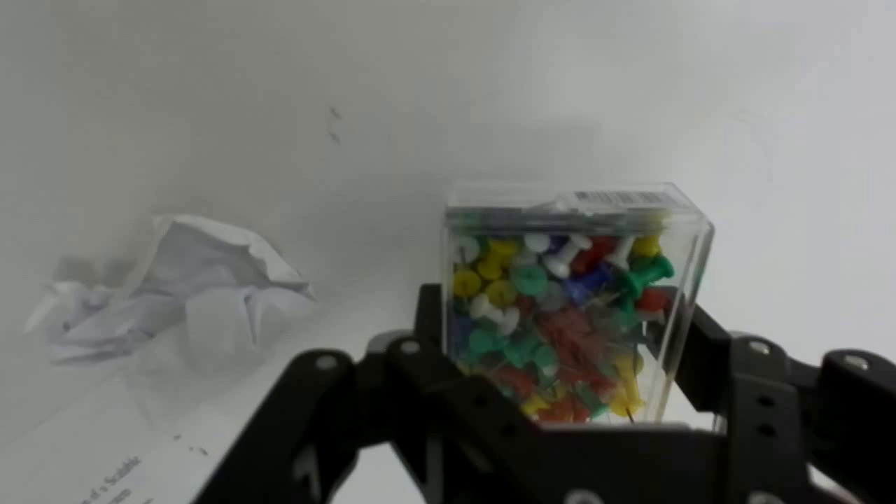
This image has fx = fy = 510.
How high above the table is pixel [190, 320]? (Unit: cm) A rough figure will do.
About 2 cm.
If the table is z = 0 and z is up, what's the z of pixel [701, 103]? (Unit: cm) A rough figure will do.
About 0 cm.
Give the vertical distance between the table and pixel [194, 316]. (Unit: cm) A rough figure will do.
About 2 cm.
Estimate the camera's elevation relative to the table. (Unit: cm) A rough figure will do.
About 19 cm.
